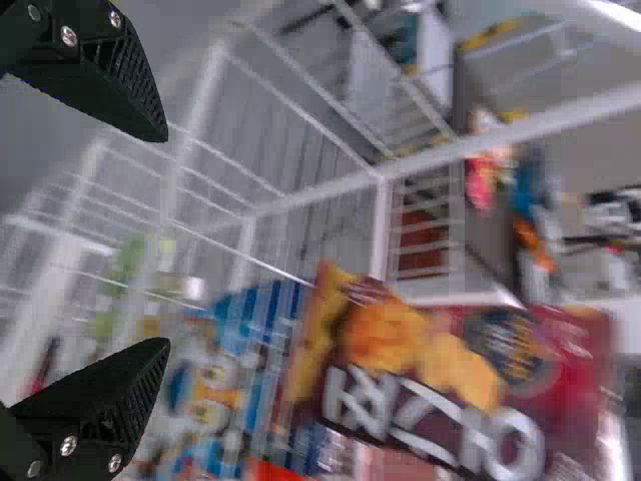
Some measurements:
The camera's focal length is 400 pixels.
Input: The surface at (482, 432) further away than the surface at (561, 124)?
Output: No.
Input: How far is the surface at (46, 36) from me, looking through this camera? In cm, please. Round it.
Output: 9
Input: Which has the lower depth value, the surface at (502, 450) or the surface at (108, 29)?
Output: surface at (108, 29)
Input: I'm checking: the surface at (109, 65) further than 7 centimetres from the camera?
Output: Yes.
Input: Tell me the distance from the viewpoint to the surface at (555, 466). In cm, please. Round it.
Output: 27
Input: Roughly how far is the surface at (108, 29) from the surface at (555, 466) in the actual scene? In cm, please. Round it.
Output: 35
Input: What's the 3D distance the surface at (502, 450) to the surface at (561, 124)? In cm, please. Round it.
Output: 37
